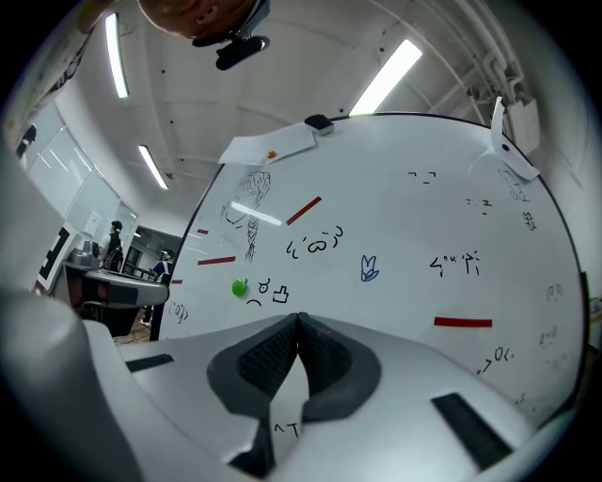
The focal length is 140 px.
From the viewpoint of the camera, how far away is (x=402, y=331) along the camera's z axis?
0.13 m

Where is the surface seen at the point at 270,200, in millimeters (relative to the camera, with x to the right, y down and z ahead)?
(-68, -95, 307)

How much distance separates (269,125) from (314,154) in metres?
2.60

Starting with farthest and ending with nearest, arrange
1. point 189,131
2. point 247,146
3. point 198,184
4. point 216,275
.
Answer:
point 198,184 → point 189,131 → point 247,146 → point 216,275

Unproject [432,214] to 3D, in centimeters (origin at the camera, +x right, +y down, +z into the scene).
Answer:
(20.9, -4.5, 17.7)

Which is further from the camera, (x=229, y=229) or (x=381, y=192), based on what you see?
(x=229, y=229)

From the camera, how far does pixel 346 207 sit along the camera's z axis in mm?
234

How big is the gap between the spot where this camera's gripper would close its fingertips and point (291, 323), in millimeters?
13

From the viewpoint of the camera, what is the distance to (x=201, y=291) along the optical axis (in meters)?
0.26

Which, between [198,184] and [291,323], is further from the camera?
[198,184]

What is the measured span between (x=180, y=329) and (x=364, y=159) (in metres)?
0.57

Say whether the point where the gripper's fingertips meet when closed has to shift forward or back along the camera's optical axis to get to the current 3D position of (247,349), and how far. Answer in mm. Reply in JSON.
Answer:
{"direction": "back", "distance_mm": 49}

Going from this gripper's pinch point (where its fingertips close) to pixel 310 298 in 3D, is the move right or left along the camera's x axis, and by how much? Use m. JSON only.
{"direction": "right", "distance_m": 0.021}

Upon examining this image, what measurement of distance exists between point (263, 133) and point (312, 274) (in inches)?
116.58

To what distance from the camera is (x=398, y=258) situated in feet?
0.56

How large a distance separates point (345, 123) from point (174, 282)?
0.70 metres

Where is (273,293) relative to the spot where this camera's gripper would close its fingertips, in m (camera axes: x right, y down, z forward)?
(-0.036, 0.026, 0.105)

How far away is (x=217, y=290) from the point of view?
250 mm

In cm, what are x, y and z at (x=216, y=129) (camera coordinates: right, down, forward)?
(-162.0, -218.0, 207.3)

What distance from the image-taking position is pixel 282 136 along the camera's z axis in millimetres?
421

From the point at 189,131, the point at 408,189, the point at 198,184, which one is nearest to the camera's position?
the point at 408,189

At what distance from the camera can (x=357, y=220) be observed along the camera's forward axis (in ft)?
0.71

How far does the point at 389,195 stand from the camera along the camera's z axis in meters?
0.22

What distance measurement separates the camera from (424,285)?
5.71 inches

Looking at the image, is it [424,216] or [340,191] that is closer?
[424,216]

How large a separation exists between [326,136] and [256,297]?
0.45 m

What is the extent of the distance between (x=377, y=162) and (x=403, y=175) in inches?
2.46
